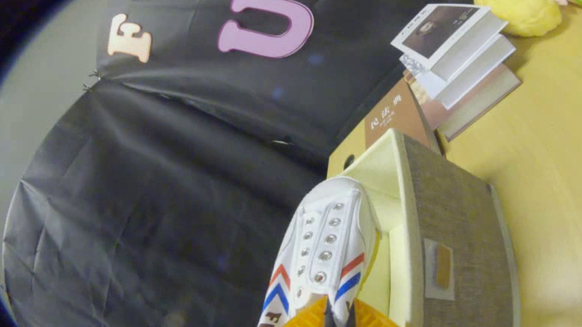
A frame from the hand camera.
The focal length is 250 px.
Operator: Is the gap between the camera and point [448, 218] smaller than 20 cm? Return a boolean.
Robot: True
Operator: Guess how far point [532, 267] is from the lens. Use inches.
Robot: The camera is 5.3 in from point [532, 267].
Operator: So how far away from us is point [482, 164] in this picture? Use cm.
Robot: Looks like 26.9 cm.
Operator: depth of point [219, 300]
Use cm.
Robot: Looks like 60.6 cm.
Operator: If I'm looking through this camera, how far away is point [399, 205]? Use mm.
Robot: It's 295 mm away.
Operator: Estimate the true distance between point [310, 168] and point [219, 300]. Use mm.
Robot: They're about 670 mm apart.
